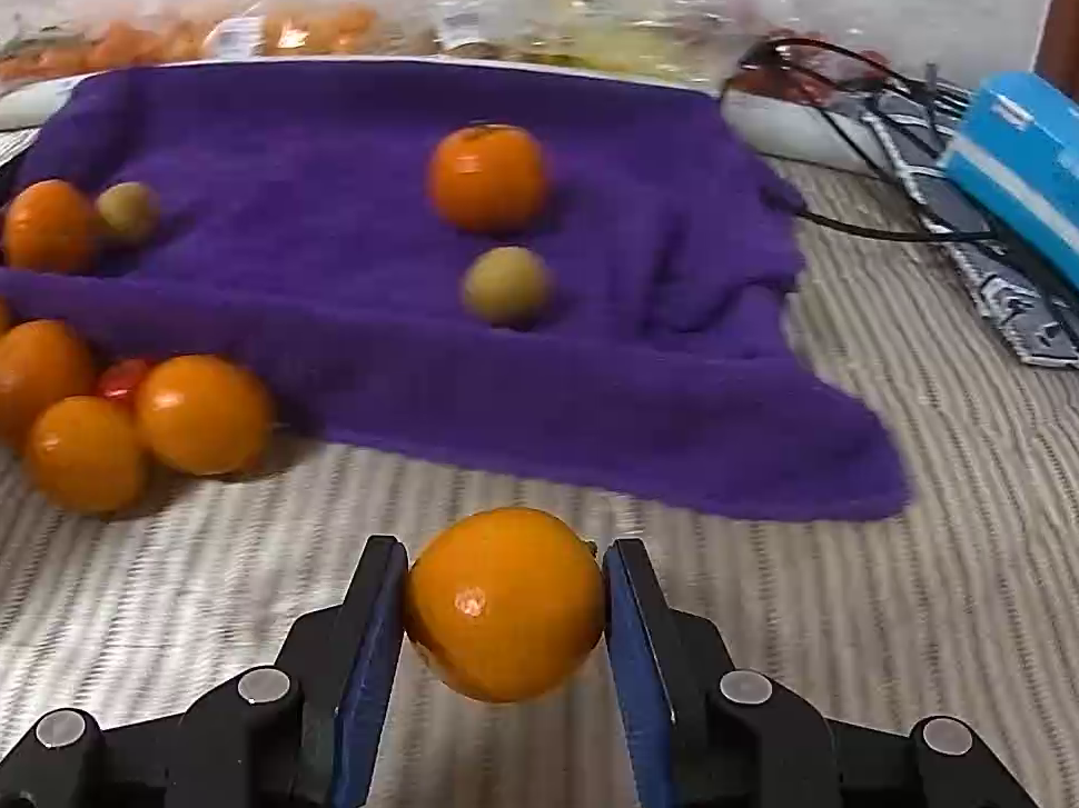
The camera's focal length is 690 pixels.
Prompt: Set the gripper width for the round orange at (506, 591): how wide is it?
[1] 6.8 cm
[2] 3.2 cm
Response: [2] 3.2 cm

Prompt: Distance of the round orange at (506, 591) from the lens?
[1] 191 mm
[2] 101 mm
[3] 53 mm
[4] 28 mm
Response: [2] 101 mm

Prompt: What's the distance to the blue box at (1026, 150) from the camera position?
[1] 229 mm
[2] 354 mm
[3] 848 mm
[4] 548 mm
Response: [1] 229 mm

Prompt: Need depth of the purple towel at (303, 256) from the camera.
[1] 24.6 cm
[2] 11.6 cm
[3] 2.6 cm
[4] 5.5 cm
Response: [1] 24.6 cm

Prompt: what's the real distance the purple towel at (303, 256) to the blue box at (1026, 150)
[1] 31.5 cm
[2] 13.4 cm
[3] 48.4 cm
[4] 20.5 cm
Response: [1] 31.5 cm

